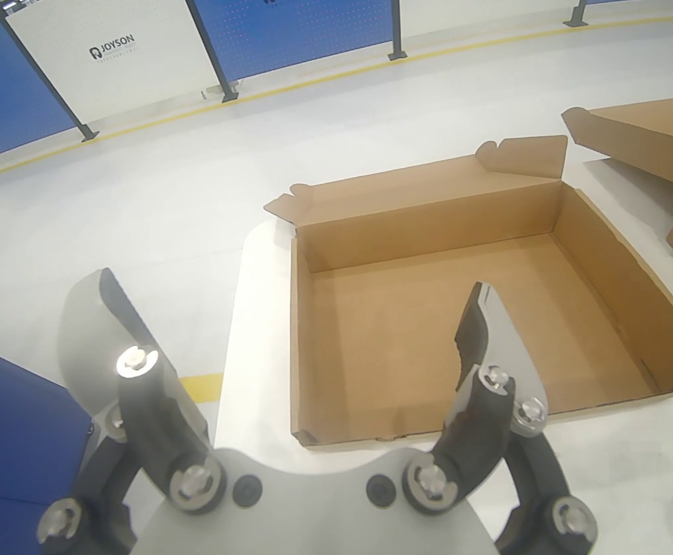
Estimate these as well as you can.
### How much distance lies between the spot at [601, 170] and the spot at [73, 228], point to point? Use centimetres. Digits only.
260.3

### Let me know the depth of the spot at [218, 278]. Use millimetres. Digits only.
1466

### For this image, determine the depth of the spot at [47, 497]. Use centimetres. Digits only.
84.8

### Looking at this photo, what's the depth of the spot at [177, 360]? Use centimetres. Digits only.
122.6

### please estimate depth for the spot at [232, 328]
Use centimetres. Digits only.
38.1

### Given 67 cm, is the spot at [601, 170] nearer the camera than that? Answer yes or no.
Yes.

